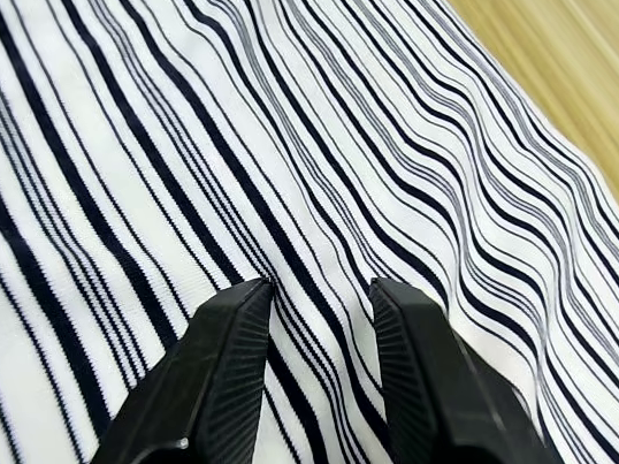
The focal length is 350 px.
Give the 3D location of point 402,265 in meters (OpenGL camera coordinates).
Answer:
(0.032, -0.012, -0.120)

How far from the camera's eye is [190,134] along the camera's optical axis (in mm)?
123

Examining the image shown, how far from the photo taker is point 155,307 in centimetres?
9.4

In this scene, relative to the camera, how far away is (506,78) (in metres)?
0.180

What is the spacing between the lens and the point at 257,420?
0.252 ft

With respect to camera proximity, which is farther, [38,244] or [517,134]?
[517,134]

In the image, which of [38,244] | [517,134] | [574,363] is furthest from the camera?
[517,134]

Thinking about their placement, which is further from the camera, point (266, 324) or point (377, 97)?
point (377, 97)

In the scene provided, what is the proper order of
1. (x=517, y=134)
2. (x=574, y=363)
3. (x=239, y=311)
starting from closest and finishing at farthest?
(x=239, y=311) → (x=574, y=363) → (x=517, y=134)

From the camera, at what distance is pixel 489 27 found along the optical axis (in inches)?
7.83

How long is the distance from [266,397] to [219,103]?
10.1 cm

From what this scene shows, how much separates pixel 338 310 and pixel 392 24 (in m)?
0.141

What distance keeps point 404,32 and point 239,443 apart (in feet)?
0.597

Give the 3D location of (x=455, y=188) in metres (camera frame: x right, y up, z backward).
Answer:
(0.059, 0.018, -0.142)

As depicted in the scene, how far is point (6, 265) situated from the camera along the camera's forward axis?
0.292 feet

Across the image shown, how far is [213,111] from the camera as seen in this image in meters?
0.129

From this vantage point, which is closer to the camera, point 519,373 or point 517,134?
point 519,373

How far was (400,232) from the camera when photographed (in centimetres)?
12.6

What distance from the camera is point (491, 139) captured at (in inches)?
6.26

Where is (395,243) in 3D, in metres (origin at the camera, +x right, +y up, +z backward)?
(0.031, -0.004, -0.123)

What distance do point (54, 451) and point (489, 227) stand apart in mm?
152

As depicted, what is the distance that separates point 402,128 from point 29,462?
0.509 feet

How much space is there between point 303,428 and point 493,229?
10.5 cm
